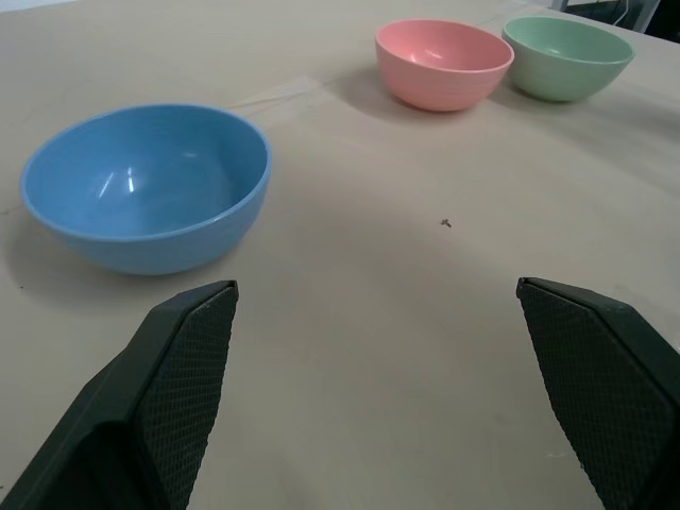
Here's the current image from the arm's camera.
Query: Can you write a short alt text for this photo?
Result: An open black gripper over a pale surface with a blue, a pink and a green bowl on it.
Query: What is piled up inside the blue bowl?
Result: Nothing is piled up in the blue bowl; it looks empty.
Query: Depth reading at the spot at pixel (x=414, y=128)? Measure in m. Tell me briefly.
Result: 0.384 m.
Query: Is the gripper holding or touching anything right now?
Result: No, the gripper's jaws are open and nothing is between them.
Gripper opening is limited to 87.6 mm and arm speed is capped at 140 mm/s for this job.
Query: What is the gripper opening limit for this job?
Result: The gripper opening is limited to 87.6 mm.
Query: Along the viewing direction, how far away is the blue bowl at (x=148, y=182)? Measure in m. Answer in a sentence.
Result: It's about 0.287 m away.
